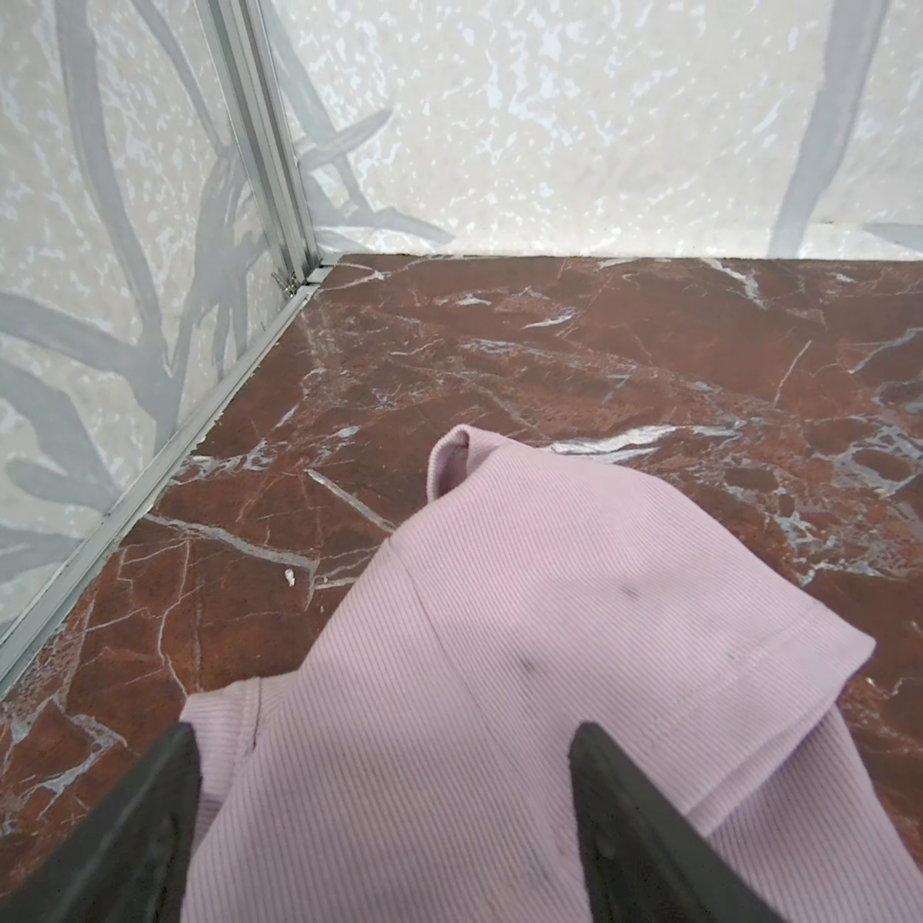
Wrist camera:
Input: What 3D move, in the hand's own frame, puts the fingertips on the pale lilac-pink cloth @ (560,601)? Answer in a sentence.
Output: It's 5.4 cm right, 2.0 cm down and 6.3 cm forward in the gripper's frame.
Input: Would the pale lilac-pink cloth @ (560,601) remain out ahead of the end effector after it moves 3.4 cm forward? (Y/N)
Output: Y
